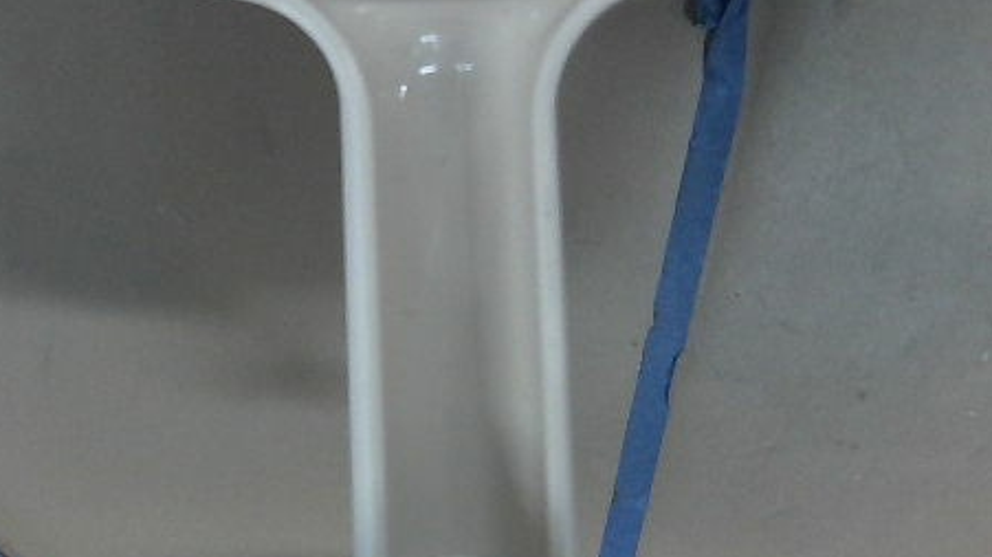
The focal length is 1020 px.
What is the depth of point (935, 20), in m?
0.233
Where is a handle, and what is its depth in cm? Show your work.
Pixel: (463, 461)
Opposite edges: (353, 404), (566, 400)
Size in pixels = √((566 − 353)² + (404 − 400)²) = 213 px
Actual size ≈ 3.1 cm
Depth = focal length × actual size / size in pixels = 1020 × 3.1 / 213 = 14.8 cm
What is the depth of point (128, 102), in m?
0.232
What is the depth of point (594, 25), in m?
0.231
